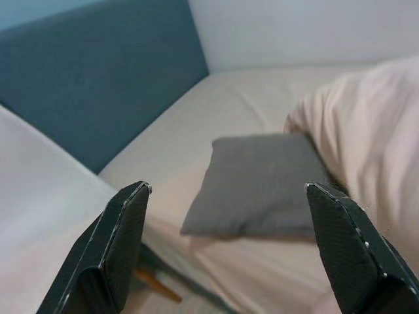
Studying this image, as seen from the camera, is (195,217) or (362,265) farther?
(195,217)

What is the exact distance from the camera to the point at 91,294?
0.07 meters

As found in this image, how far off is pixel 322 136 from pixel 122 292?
43.7 centimetres

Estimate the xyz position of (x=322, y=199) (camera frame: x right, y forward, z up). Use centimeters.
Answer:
(4.1, 9.8, -1.6)

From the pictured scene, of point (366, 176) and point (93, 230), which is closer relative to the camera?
point (93, 230)

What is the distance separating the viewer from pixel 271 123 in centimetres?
82.0

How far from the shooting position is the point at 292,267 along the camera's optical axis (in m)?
0.47

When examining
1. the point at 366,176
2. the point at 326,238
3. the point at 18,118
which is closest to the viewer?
the point at 326,238

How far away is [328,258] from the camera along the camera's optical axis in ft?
0.30

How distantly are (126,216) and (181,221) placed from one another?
0.57 metres

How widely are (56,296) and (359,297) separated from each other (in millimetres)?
77

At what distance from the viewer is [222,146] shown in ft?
2.21

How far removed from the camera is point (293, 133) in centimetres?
58.8

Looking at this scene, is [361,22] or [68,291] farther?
[361,22]

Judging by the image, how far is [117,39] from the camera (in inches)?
37.30

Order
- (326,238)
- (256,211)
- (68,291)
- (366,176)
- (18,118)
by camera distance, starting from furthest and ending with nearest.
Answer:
1. (18,118)
2. (256,211)
3. (366,176)
4. (326,238)
5. (68,291)

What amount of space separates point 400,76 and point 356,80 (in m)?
0.08

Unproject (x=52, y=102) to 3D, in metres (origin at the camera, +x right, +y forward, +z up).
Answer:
(-0.498, 0.833, 0.171)

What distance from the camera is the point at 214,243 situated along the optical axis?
22.28 inches

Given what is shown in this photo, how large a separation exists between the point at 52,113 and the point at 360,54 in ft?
3.45

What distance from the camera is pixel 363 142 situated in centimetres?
34.8

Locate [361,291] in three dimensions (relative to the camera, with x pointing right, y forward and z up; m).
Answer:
(0.041, 0.072, -0.037)
